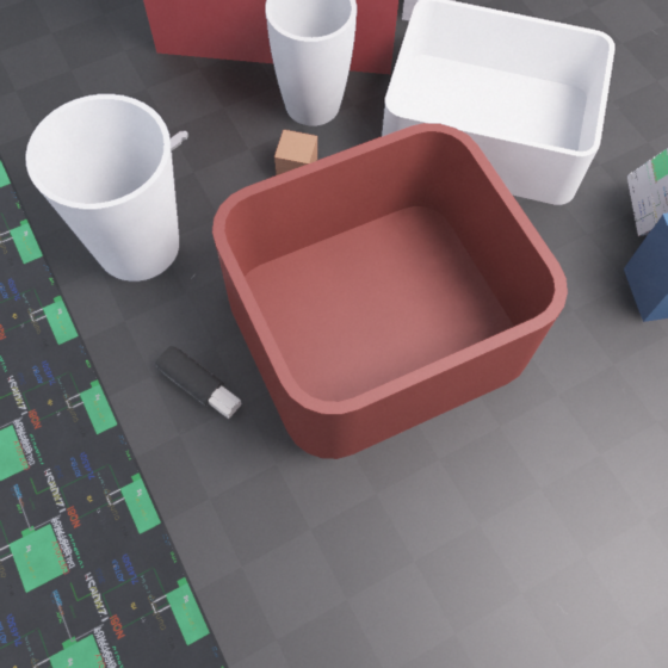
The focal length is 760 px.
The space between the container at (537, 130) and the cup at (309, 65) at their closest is 0.03 m.
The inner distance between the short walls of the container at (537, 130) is 0.13 m.
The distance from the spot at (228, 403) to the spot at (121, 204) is 0.13 m.
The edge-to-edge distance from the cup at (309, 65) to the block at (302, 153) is 0.02 m.
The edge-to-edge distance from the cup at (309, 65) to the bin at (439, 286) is 0.07 m.
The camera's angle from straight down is 25 degrees.
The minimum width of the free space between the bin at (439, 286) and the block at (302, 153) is 0.04 m.
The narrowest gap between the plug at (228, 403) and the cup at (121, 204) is 0.05 m.
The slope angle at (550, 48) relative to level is 90 degrees.
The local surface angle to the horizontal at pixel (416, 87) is 0 degrees.
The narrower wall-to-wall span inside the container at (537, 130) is 0.10 m.
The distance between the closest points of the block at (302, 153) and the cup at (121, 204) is 0.07 m.
